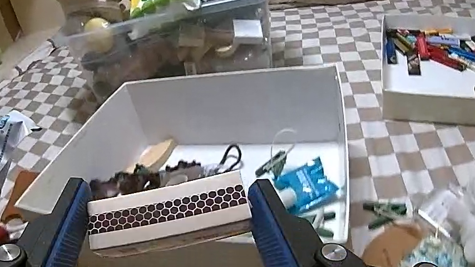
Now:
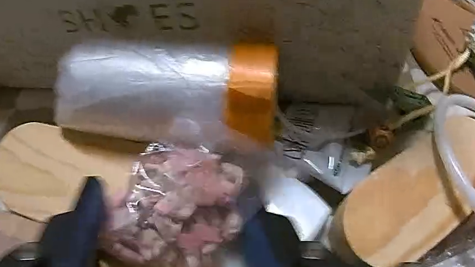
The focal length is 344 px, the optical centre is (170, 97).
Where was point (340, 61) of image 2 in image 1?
out of view
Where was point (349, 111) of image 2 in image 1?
out of view
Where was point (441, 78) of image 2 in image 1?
out of view
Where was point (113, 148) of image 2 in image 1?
out of view
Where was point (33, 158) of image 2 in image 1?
out of view
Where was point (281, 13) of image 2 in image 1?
out of view
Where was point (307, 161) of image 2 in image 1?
out of view
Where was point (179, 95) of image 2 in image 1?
out of view
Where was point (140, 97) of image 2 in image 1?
out of view
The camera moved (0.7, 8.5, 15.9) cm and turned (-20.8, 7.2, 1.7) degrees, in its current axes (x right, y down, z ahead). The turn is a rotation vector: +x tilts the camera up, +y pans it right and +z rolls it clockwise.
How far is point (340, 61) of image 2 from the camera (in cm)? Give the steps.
Match in image 1: out of view, so can't triangulate
Estimated depth ~ 12.9 cm
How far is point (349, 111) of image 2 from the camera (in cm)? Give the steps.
Match in image 1: out of view, so can't triangulate
Estimated depth ~ 13.9 cm
